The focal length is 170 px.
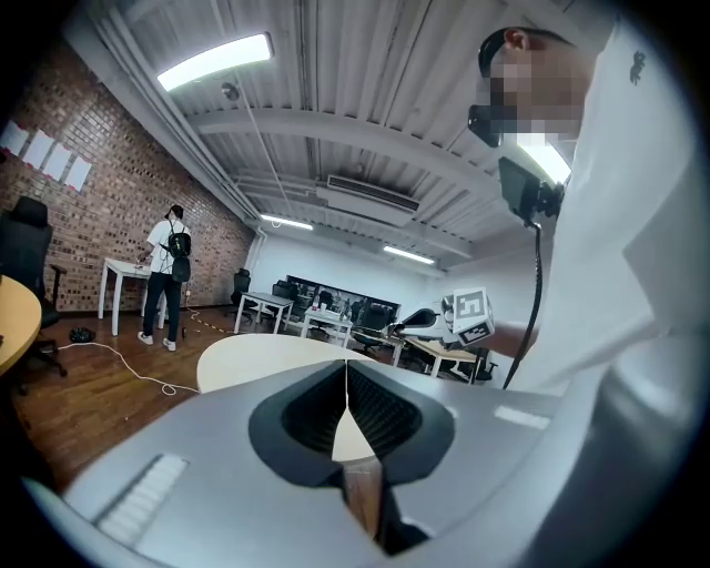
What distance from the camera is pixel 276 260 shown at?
11.952 ft

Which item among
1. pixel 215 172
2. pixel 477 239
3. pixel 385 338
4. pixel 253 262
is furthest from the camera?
pixel 253 262

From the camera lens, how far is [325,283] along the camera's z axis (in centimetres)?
365.6

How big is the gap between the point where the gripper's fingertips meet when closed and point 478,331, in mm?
217

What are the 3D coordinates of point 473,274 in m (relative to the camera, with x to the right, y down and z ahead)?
(2.047, -0.153, 2.483)

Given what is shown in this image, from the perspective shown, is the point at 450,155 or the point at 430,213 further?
the point at 430,213

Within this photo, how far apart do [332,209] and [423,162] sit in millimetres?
1596

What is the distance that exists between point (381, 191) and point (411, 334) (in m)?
1.978

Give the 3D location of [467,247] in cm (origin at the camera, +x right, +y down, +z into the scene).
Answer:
(195.5, -60.5, 248.8)

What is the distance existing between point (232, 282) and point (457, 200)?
14.536 feet

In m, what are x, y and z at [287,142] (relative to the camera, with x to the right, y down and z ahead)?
(-0.722, -1.595, 1.500)

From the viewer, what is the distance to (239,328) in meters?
2.447

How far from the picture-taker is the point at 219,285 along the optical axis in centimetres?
288.3

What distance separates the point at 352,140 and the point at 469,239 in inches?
96.35

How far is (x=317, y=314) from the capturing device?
7.548 feet

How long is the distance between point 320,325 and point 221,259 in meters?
2.399

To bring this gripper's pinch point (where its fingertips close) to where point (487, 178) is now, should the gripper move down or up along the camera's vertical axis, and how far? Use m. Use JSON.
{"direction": "up", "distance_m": 1.002}

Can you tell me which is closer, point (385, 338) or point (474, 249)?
point (385, 338)

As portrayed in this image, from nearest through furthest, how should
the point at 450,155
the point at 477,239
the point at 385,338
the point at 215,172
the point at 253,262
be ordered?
the point at 385,338 → the point at 450,155 → the point at 215,172 → the point at 477,239 → the point at 253,262

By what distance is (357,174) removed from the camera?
187.4 centimetres

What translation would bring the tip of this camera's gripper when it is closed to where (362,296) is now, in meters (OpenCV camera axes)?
(0.215, 0.234, 3.533)

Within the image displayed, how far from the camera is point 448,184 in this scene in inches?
62.57

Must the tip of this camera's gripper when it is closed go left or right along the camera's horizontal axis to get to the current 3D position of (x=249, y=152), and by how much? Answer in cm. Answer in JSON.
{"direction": "left", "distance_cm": 130.6}

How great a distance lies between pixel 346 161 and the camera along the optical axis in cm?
169.3

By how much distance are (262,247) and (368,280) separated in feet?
8.481

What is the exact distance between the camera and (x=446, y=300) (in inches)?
11.16
